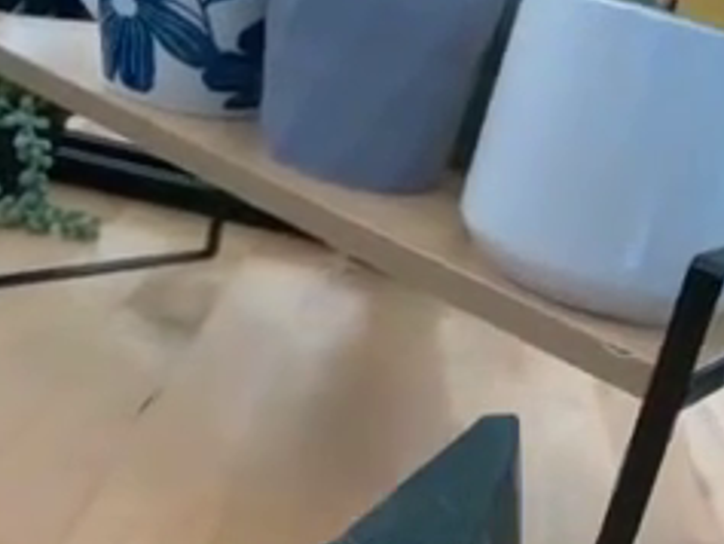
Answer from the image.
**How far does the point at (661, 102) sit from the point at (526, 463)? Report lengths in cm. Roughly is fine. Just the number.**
28

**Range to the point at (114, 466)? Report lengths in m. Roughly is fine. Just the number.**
0.43

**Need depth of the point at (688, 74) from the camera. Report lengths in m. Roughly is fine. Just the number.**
0.26

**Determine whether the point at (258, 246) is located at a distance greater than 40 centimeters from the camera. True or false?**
True

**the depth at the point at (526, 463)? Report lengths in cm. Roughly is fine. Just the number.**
50

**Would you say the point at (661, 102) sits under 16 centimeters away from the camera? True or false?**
False

